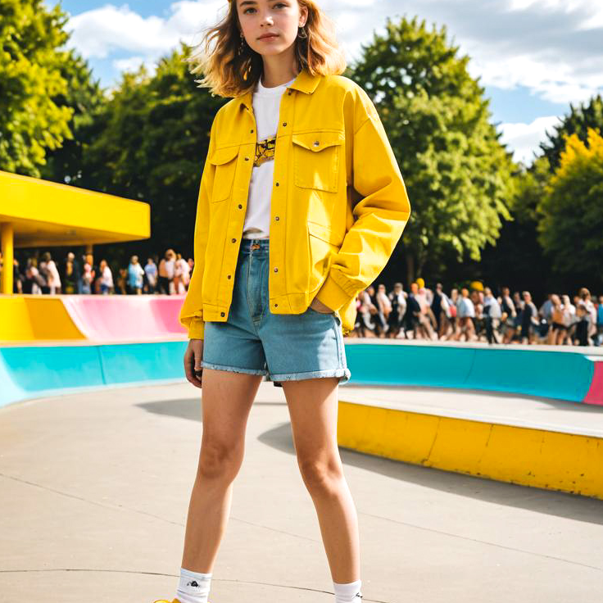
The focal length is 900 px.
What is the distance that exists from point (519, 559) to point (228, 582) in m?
1.52

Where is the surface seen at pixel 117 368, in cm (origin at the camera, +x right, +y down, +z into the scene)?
(-334, 121, 1632)

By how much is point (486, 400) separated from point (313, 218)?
38.6 ft

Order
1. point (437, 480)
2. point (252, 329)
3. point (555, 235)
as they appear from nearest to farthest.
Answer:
point (252, 329), point (437, 480), point (555, 235)

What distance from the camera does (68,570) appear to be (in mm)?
4009

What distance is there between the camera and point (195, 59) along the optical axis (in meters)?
3.28

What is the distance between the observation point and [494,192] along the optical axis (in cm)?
4222

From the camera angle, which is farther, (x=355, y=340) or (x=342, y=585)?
(x=355, y=340)

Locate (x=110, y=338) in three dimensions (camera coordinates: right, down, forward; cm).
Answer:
(-460, 90, 2161)

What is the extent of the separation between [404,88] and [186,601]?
40.9 metres

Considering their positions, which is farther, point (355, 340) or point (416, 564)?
point (355, 340)

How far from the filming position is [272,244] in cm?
280

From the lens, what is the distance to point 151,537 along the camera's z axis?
473 centimetres

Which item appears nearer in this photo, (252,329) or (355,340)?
(252,329)

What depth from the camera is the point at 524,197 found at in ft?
168

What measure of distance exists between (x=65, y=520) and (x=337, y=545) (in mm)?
2692

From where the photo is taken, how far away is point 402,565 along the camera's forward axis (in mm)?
4265

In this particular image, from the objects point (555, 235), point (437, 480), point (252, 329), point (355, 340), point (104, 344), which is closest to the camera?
point (252, 329)

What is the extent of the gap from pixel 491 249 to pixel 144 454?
42.8 m

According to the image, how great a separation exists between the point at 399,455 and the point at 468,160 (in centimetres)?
3400

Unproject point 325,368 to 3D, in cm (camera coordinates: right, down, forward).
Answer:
(7, 21, 280)

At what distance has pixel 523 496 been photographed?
20.6ft

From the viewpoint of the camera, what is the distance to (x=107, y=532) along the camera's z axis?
189 inches
